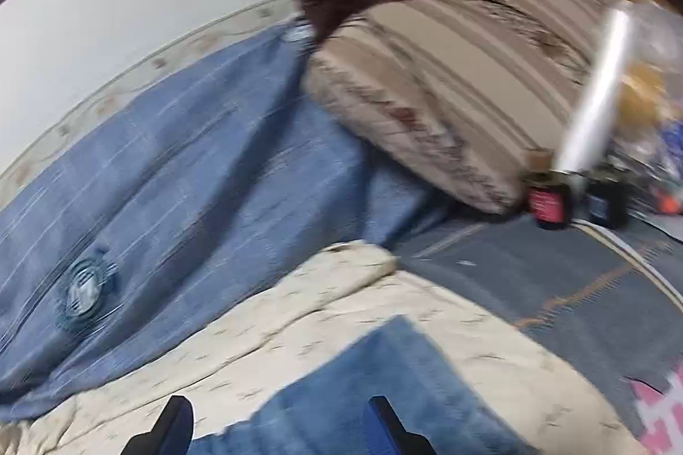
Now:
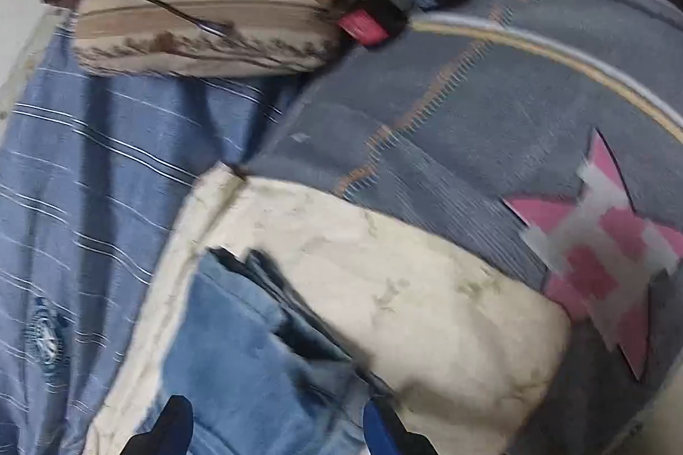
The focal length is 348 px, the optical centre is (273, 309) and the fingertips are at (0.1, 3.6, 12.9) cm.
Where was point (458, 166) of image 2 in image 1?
[604, 346]
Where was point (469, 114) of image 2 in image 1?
[614, 313]
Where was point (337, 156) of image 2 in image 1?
[513, 297]
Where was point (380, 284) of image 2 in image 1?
[549, 405]
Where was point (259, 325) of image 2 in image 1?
[442, 401]
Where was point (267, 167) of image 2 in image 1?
[429, 271]
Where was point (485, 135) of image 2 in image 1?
[621, 331]
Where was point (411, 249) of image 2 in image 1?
[576, 388]
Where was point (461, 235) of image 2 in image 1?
[604, 391]
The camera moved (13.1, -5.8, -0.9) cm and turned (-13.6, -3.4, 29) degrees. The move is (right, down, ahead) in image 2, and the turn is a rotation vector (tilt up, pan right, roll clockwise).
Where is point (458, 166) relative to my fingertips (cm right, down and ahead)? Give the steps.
In image 1: (604, 346)
Lens distortion: too large to triangulate
Depth by eye: about 14.5 cm
Right of the camera: about 9.2 cm
Down from the camera: about -7.1 cm
Offset = (right, down, depth) - fingertips = (9.2, -7.1, 14.5) - (0.1, 3.6, 12.9) = (9.1, -10.7, 1.6) cm
Between the fingers? no
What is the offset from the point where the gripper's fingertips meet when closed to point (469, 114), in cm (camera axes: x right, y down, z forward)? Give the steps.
In image 1: (614, 313)
Lens distortion: too large to triangulate
Depth by eye: about 14.6 cm
Right of the camera: about 10.8 cm
Down from the camera: about -10.7 cm
Offset = (right, down, depth) - fingertips = (10.8, -10.7, 14.6) - (0.1, 3.6, 12.9) = (10.7, -14.3, 1.7) cm
Between the fingers? no
